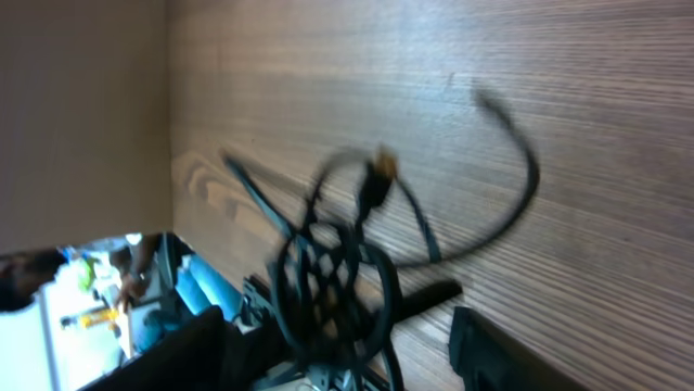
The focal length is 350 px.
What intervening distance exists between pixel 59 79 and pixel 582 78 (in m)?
0.86

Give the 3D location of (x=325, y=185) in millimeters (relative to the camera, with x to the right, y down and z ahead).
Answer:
(-23, -13, 469)

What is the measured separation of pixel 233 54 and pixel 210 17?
112 mm

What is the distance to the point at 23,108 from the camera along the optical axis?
66.2 centimetres

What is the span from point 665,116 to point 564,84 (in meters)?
0.07

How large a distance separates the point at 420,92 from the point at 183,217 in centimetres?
70.5

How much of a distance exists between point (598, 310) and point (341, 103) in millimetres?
326

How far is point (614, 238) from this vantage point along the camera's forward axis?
25.4cm

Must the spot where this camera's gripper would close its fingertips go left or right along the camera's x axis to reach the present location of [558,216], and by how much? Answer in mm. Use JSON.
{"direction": "right", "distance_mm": 172}

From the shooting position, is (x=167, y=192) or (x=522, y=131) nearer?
(x=522, y=131)

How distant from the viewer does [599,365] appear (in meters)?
0.27

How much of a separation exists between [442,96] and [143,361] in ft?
1.07

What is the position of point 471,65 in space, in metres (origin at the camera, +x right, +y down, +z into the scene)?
(0.114, -0.115, 0.313)

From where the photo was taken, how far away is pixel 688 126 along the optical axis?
0.22 metres

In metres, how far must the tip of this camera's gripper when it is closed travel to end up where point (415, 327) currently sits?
0.33

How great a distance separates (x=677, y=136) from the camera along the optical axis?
0.22 meters

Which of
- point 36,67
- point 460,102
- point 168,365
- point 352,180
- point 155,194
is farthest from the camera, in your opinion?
point 155,194

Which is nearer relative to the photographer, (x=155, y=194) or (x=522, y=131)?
(x=522, y=131)

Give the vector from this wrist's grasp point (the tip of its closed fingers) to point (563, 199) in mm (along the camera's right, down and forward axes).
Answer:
(173, -31, 179)

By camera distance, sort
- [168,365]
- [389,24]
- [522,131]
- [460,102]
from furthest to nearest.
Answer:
[389,24]
[460,102]
[522,131]
[168,365]

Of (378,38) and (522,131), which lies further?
(378,38)

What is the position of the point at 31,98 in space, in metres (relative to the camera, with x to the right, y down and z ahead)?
(-0.596, -0.184, 0.667)

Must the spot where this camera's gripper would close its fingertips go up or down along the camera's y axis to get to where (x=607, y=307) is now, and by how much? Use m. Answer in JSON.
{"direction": "down", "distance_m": 0.050}

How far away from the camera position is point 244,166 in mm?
616

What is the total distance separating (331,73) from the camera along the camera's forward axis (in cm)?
43.8

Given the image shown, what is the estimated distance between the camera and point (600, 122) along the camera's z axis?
0.824 feet

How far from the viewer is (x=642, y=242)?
24.2cm
